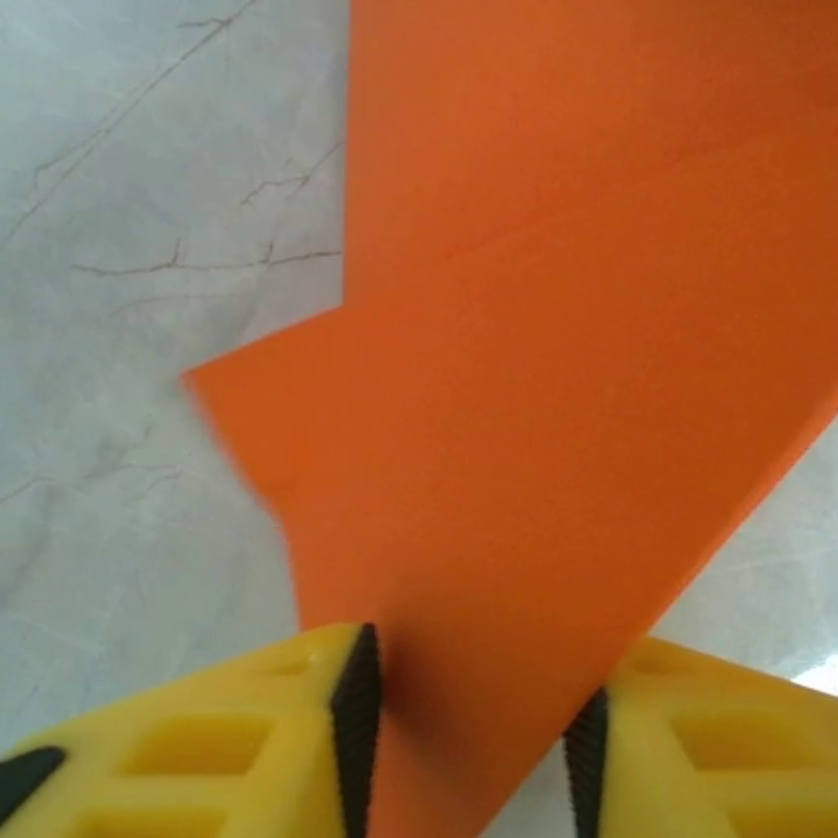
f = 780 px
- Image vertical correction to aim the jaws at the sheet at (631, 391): Up
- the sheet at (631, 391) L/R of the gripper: Right
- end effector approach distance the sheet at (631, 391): 0.9 centimeters
